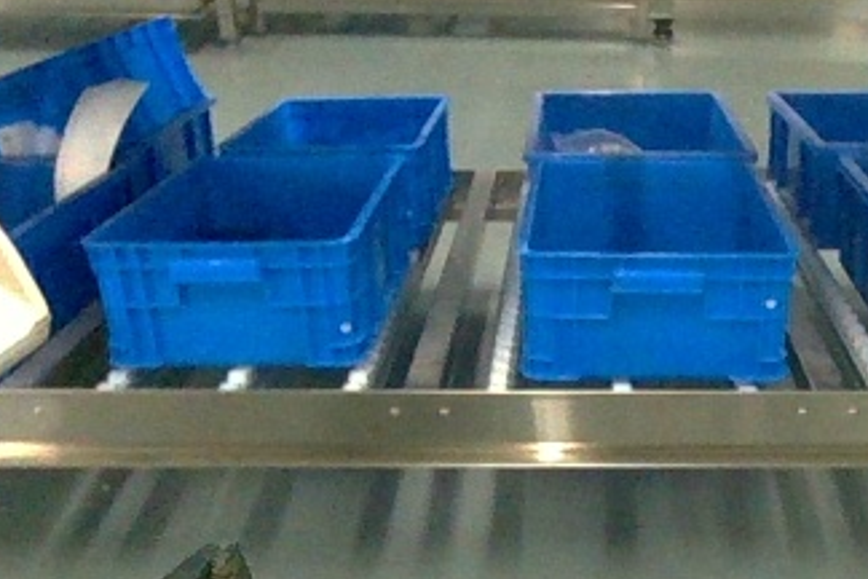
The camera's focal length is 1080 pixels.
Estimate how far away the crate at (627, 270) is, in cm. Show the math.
Real size ≈ 30.4 cm
Opposite edges: (521, 270), (794, 270)
Size in the image = 794 − 521 = 273 px
Depth = focal length × real size / size in the image = 1080 × 30.4 / 273 = 120.3 cm
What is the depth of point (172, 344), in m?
1.262
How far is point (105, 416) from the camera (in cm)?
119.5
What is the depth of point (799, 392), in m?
1.203
